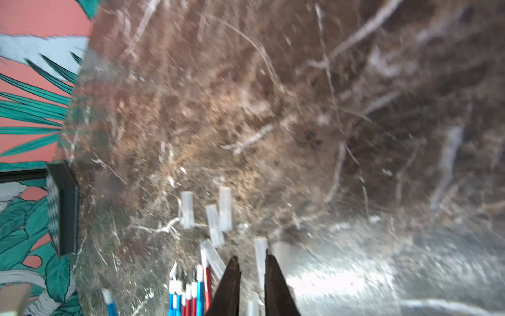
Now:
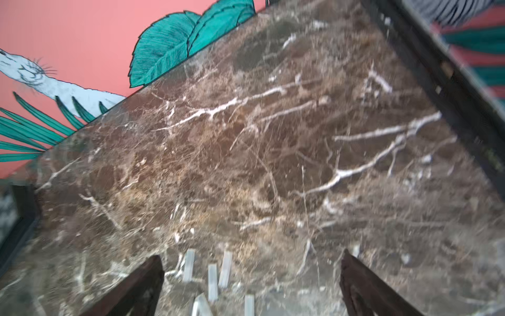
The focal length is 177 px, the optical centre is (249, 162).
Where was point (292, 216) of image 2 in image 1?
[307, 111]
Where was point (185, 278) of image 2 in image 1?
[187, 224]
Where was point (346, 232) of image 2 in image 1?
[425, 106]
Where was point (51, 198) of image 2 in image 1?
[78, 169]
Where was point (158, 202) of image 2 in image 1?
[146, 147]
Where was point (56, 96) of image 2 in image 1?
[26, 60]
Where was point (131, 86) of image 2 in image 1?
[89, 17]
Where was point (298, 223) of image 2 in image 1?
[320, 118]
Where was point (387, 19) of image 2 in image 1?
out of view
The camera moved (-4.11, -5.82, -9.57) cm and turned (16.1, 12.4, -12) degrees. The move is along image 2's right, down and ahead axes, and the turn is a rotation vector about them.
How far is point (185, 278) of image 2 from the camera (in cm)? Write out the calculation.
Match in image 1: (187, 224)
Lens distortion: small, but non-square pixels can throw off triangulation
Depth by eye: about 27.0 cm
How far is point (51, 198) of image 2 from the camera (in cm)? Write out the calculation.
Match in image 1: (78, 169)
Lens distortion: small
Without the rotation = (78, 169) rotated by (-16.1, -12.4, 12) degrees = (-27, 177)
Parallax in x = -27 - 51 = -78 px
Pixels from centre = -27 - 249 = -276 px
Depth = (focal length * move right - pixels from centre * move ahead) / parallax = (177 * (-4.11) - (-276) * (-9.57)) / (-78) = (-727.47 - 2641.32) / (-78) = -3368.79 / (-78) = 43.2 cm
